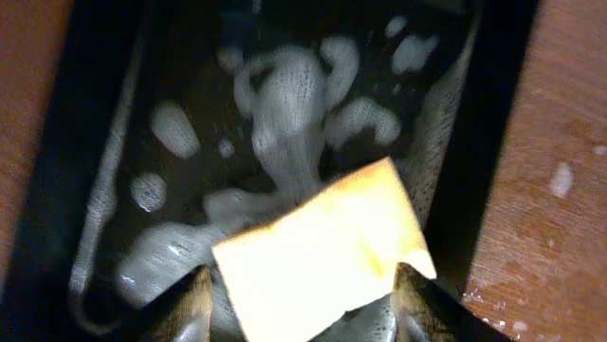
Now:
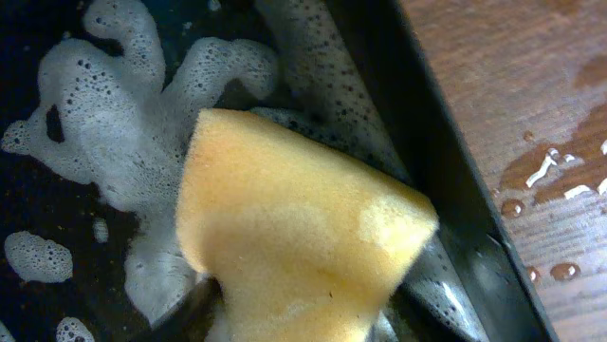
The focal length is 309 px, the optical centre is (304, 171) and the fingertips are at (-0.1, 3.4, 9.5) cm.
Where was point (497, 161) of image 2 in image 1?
[487, 274]
